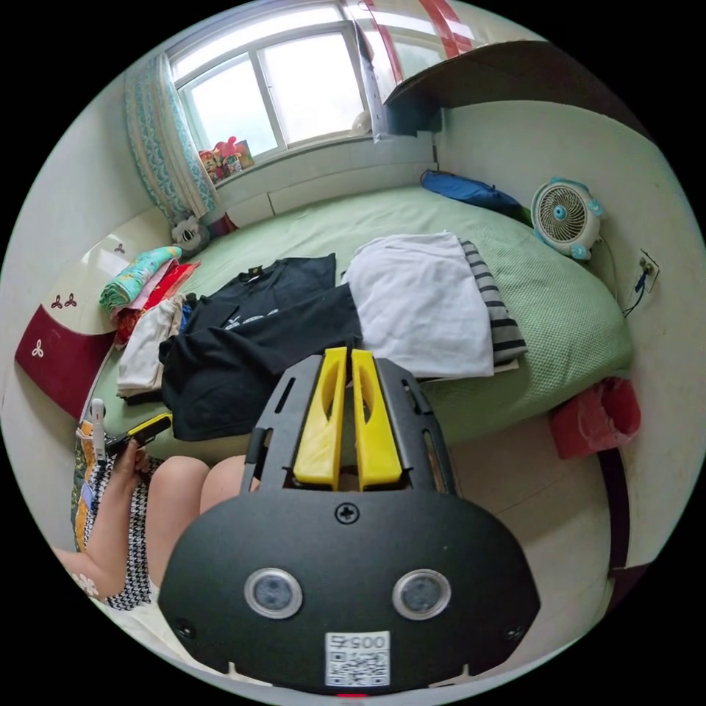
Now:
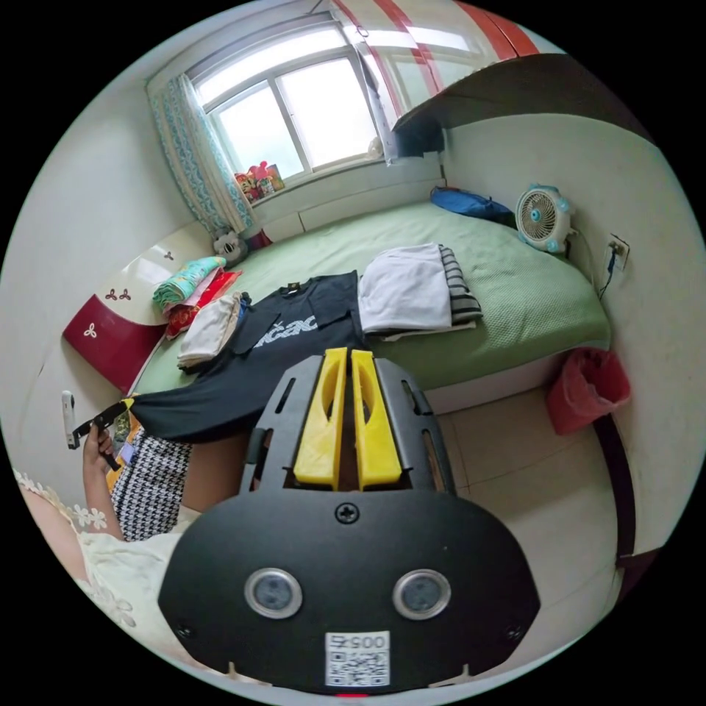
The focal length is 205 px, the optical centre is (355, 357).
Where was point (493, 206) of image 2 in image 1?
[500, 195]
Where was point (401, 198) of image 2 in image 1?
[387, 181]
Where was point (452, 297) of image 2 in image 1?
[493, 323]
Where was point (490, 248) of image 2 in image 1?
[509, 245]
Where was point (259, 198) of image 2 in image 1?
[224, 177]
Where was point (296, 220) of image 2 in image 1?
[265, 202]
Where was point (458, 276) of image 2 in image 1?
[493, 287]
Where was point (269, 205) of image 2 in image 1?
[235, 185]
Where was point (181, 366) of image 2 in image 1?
[121, 395]
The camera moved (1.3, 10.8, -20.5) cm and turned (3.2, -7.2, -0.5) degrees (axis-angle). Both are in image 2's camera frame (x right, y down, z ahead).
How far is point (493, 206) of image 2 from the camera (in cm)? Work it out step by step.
Same point in image 1: (500, 195)
Lens distortion: too large to triangulate
Depth by eye: about 80.8 cm
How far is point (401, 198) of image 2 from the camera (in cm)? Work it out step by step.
Same point in image 1: (387, 181)
Lens distortion: too large to triangulate
Depth by eye: about 150.3 cm
